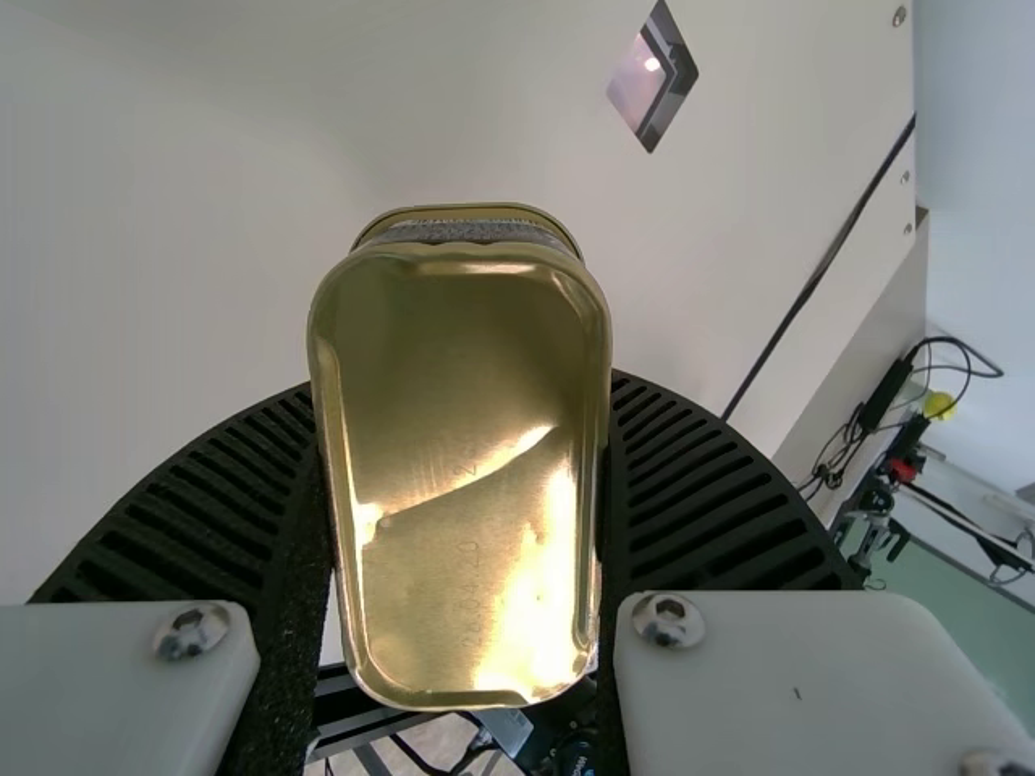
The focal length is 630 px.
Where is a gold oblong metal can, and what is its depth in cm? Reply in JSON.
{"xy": [461, 322], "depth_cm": 9.9}
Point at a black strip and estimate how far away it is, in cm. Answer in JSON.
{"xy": [908, 133], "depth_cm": 62.4}
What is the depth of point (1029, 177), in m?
0.691
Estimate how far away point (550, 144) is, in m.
0.291
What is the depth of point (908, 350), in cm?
133.1
